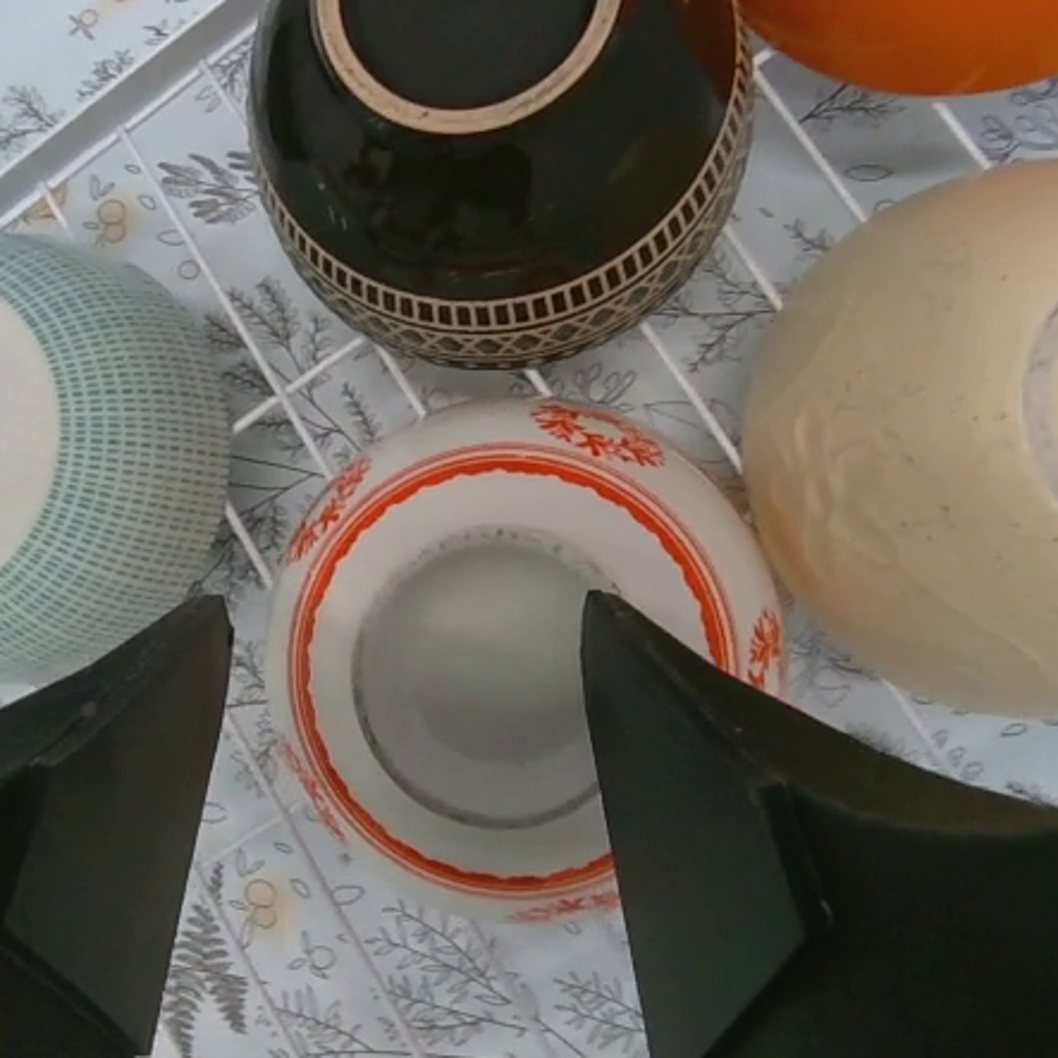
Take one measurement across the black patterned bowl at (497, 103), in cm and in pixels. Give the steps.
True size ≈ 9.8 cm
Opposite edges: (254, 139), (748, 139)
Size in pixels = 748 − 254 = 494 px
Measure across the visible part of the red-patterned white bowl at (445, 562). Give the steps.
True size ≈ 9.4 cm
Opposite edges: (355, 848), (665, 442)
Size in pixels = √((665 − 355)² + (848 − 442)²) = 511 px
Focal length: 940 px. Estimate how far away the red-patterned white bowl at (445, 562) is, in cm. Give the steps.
Distance from the camera = focal length × true size ÷ size in pixels = 940 × 9.4 ÷ 511 = 17.3 cm
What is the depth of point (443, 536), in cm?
16.6
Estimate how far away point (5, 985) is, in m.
0.072
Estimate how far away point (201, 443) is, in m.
0.214
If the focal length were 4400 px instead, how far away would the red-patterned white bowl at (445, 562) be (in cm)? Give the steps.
Distance from the camera = focal length × true size ÷ size in pixels = 4400 × 9.4 ÷ 511 = 80.9 cm
